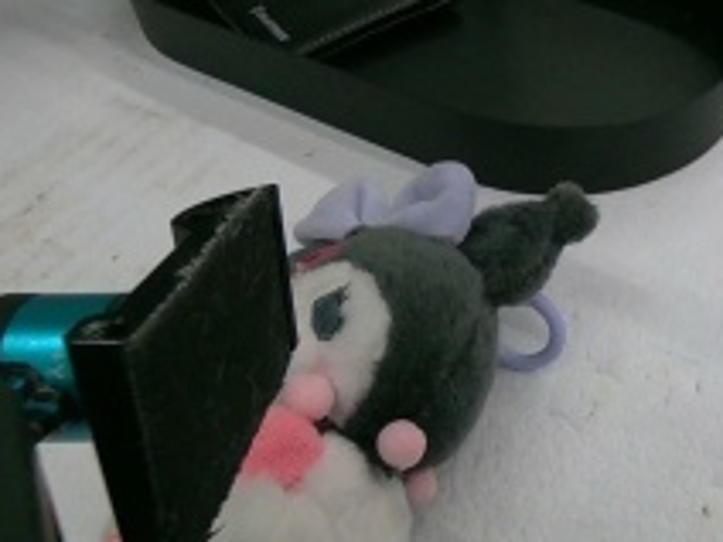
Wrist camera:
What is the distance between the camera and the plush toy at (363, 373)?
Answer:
154 millimetres.
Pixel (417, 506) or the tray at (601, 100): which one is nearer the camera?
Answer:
Pixel (417, 506).
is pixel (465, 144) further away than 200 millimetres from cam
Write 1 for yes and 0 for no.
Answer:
1
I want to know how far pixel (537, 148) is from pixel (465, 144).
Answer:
26 millimetres.
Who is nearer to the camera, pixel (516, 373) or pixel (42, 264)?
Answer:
Pixel (516, 373).
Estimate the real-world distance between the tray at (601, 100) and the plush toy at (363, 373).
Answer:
183 millimetres.
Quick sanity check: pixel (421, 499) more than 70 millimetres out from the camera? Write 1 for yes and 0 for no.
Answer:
1
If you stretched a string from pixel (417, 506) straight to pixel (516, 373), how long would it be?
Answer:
54 millimetres.
